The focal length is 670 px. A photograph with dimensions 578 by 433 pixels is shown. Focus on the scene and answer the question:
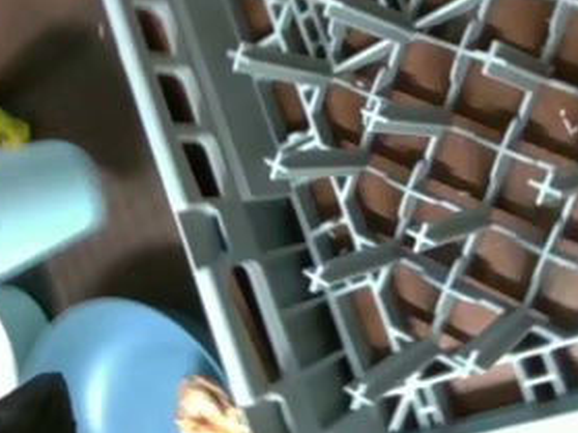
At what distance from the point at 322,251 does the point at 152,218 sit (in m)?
0.139

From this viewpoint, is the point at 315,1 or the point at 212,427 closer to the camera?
the point at 315,1

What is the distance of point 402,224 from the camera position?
1.165 ft

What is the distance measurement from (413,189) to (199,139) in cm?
11.2

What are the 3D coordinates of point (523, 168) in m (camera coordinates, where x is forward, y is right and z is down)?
(0.323, 0.116, -0.024)

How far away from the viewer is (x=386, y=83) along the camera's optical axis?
351 millimetres

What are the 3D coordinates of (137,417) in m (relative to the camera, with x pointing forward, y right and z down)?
(0.485, -0.102, 0.138)

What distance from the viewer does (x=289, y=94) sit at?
15.47 inches

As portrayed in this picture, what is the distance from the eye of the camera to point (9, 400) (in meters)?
0.095

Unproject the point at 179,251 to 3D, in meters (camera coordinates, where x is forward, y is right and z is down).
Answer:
(0.456, -0.071, 0.023)

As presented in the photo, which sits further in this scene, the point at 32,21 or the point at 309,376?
the point at 32,21

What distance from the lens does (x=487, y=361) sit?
0.294 m

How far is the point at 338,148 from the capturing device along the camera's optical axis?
0.378 m

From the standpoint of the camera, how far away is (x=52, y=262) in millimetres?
526

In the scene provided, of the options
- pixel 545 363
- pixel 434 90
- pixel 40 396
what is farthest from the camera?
pixel 434 90

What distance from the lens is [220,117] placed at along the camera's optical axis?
36.4 centimetres

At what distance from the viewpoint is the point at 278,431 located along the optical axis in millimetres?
322

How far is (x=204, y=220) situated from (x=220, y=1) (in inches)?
5.72

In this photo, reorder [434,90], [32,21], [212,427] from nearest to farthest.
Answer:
[434,90] → [212,427] → [32,21]

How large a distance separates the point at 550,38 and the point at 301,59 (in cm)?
12.7

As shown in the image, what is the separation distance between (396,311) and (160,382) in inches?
7.39

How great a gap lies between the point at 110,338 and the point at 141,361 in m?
0.027

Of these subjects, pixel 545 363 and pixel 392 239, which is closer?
pixel 545 363
